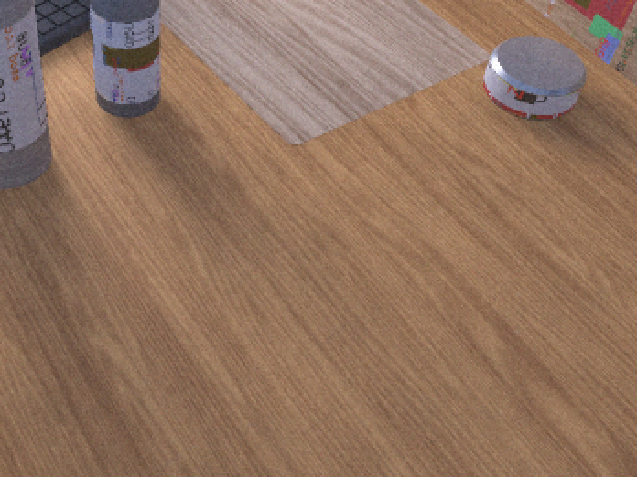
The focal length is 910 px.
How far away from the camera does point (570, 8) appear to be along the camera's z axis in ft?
4.228

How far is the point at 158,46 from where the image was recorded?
76.7 centimetres

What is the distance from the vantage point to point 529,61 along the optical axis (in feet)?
2.815

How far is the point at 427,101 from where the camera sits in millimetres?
859

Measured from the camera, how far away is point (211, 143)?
786mm
